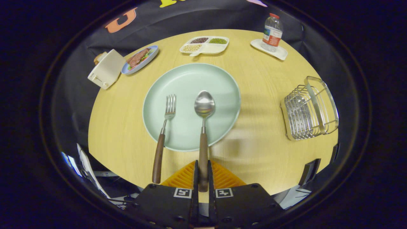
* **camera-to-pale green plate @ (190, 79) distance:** 8.8 inches
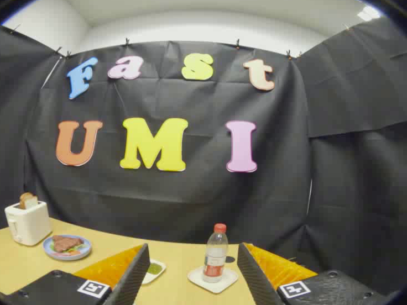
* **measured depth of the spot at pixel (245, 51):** 39.7 inches
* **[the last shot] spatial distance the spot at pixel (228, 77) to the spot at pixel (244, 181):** 27.5 inches
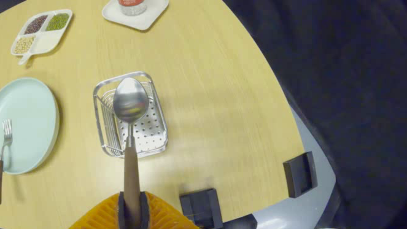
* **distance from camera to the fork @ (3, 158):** 8.5 inches
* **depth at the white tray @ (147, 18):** 14.1 inches
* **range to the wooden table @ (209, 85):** 12.9 inches
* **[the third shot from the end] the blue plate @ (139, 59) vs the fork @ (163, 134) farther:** the blue plate
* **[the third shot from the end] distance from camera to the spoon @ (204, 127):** 6.7 inches
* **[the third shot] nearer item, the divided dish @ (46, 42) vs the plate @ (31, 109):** the plate
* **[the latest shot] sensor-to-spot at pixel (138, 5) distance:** 13.2 inches
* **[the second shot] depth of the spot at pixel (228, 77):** 38.1 inches
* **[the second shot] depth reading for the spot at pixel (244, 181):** 35.3 inches
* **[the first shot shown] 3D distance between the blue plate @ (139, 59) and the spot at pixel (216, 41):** 12.6 inches
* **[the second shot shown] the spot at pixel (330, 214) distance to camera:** 25.4 inches
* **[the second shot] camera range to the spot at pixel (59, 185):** 28.4 inches
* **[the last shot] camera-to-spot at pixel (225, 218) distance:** 10.0 inches
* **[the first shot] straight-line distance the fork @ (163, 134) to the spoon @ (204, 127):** 2.9 inches
